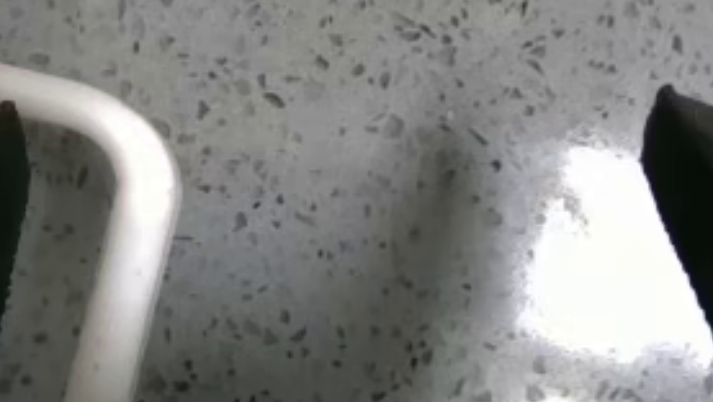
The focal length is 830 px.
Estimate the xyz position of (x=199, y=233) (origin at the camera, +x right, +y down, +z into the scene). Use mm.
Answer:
(-32, 6, 166)

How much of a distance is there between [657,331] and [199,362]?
92mm

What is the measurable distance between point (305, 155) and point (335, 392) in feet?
0.16

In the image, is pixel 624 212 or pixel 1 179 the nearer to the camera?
pixel 1 179

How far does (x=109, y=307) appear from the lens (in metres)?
0.12

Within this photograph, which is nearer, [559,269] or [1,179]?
[1,179]

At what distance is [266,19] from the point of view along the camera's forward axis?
0.553ft

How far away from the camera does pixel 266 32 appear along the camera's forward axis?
0.553 ft

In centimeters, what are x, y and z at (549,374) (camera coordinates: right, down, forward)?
(3.8, 3.5, 17.3)

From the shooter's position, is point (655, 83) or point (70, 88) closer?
point (70, 88)

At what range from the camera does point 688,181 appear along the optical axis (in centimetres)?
11.4

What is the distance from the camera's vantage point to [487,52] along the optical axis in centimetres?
17.3

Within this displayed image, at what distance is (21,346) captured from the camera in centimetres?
16.1

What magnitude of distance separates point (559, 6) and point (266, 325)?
0.09m

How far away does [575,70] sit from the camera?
0.17 metres

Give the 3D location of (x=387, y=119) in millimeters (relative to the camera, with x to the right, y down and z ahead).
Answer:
(6, -17, 171)

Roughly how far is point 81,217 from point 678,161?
109mm

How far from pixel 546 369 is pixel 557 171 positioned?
0.04 metres

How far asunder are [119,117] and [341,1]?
0.07 metres

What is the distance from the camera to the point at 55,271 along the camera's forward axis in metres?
0.16

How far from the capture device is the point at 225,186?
0.17 metres
